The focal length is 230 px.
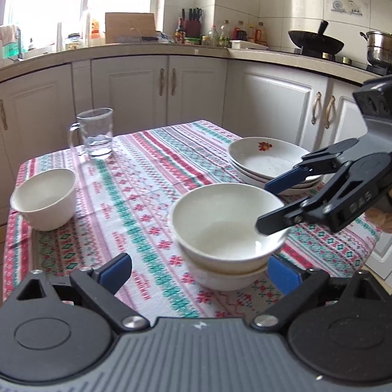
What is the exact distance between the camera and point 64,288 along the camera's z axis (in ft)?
0.266

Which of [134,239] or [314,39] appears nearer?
[134,239]

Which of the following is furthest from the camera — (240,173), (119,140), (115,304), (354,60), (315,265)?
(354,60)

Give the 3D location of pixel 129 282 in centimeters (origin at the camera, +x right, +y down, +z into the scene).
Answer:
(-7.1, 9.2, 22.0)

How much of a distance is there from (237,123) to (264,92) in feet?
0.906

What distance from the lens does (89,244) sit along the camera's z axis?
0.259 meters

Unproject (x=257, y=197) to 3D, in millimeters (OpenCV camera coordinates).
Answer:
(67, 1, 240)

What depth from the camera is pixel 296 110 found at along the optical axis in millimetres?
871

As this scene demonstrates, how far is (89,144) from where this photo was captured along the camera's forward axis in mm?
436

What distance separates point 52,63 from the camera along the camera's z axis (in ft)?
2.146

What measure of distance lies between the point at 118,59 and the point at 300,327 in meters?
1.085

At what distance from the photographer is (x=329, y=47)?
0.774 metres

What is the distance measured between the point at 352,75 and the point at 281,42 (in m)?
0.930

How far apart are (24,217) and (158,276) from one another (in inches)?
7.68

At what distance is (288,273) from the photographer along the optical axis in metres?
0.114

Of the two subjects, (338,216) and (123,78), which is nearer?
(338,216)

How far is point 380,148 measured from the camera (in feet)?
0.488
